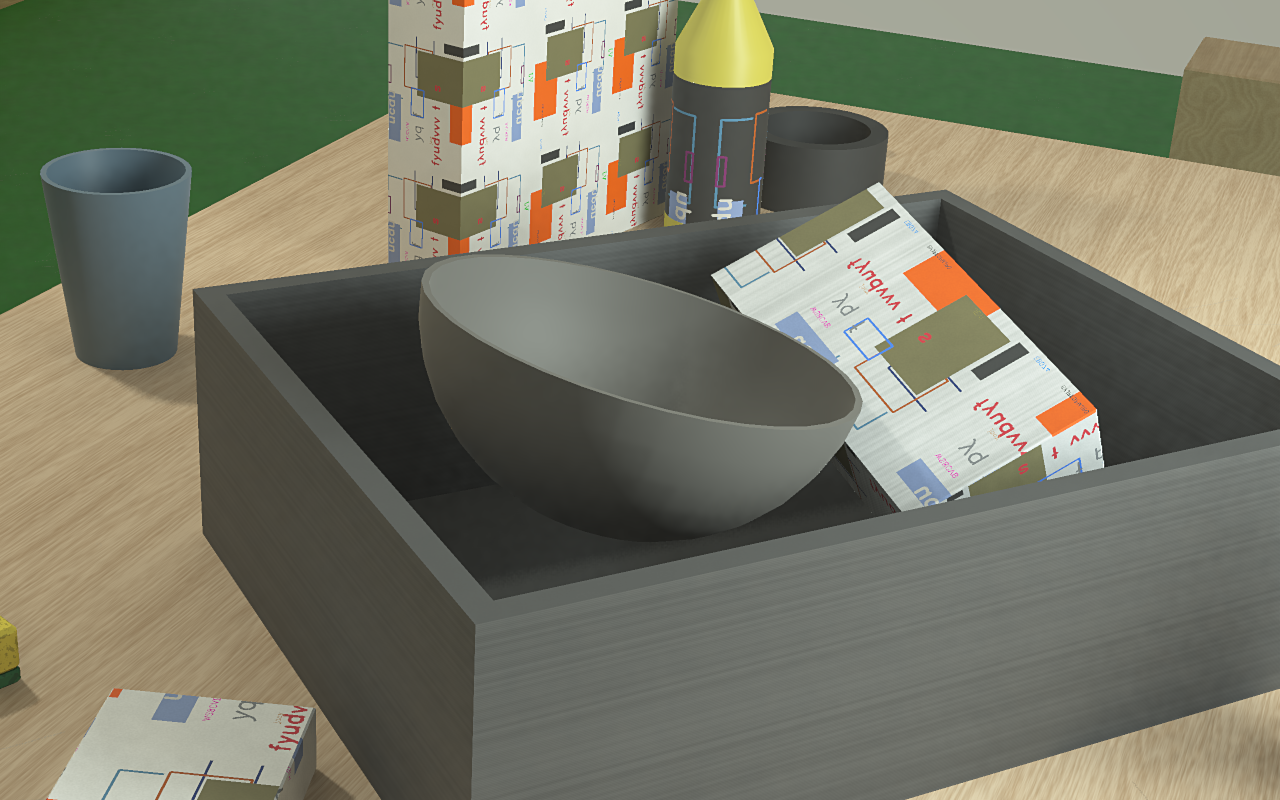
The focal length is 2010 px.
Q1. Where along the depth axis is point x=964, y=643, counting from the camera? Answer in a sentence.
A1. The distance between the camera and point x=964, y=643 comes out to 74 centimetres.

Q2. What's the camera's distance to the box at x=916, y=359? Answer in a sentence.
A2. The box at x=916, y=359 appears at a camera distance of 85 centimetres.

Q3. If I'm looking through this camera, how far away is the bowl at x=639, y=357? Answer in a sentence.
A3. From the viewpoint of this photo, the bowl at x=639, y=357 is 89 centimetres away.

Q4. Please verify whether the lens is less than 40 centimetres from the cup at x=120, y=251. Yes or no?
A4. No.

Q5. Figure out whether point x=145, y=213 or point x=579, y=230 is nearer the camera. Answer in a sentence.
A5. Comparing point x=579, y=230 with point x=145, y=213, the nearer to the camera is point x=145, y=213.

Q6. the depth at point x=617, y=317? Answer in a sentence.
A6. Measured from the camera, point x=617, y=317 is 89 centimetres away.

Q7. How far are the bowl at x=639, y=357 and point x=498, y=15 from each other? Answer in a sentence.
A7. The actual distance between the bowl at x=639, y=357 and point x=498, y=15 is close to 33 centimetres.

